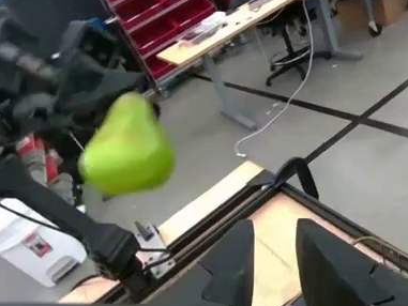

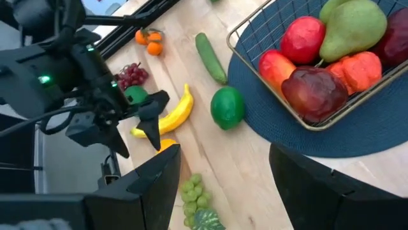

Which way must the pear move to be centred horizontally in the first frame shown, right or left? right
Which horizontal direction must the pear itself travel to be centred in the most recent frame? left
